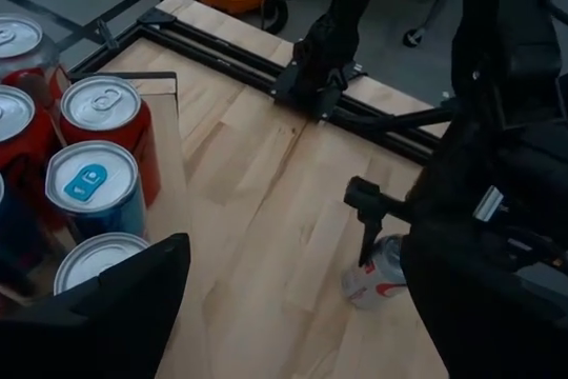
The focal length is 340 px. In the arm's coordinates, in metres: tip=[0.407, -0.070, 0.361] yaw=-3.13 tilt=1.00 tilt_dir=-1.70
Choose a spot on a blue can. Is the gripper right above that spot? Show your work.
Blue can: pixel (93, 182)
Where the gripper would land: below the image
Error right in the image ≈ -0.099 m
Error up in the image ≈ 0.075 m
Image right, in the arm's axes = (cos(yaw), sin(yaw)) = (cos(-3.13), sin(-3.13)) = (-1.000, -0.012)
Image up, in the arm's axes = (-sin(yaw), cos(yaw)) = (0.012, -1.000)
Move = error right * image right + error up * image up = -0.099 * (-1.000, -0.012) + 0.075 * (0.012, -1.000) = (0.100, -0.074) m
Target = tip + move = (0.407, -0.070) + (0.100, -0.074) = (0.507, -0.144) m
Length of the move = sqrt(0.100^2 + (-0.074)^2) = 0.124 m
Lined up (within 0.02 m)? 0.124 >= 0.02, so no
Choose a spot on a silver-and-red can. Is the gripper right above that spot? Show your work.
Silver-and-red can: pixel (373, 280)
Where the gripper would land: below the image
Error right in the image ≈ 0.180 m
Error up in the image ≈ 0.112 m
Image right, in the arm's axes = (cos(yaw), sin(yaw)) = (cos(-3.13), sin(-3.13)) = (-1.000, -0.012)
Image up, in the arm's axes = (-sin(yaw), cos(yaw)) = (0.012, -1.000)
Move = error right * image right + error up * image up = 0.180 * (-1.000, -0.012) + 0.112 * (0.012, -1.000) = (-0.179, -0.114) m
Target = tip + move = (0.407, -0.070) + (-0.179, -0.114) = (0.228, -0.184) m
Length of the move = sqrt((-0.179)^2 + (-0.114)^2) = 0.212 m
Lined up (within 0.02 m)? 0.212 >= 0.02, so no
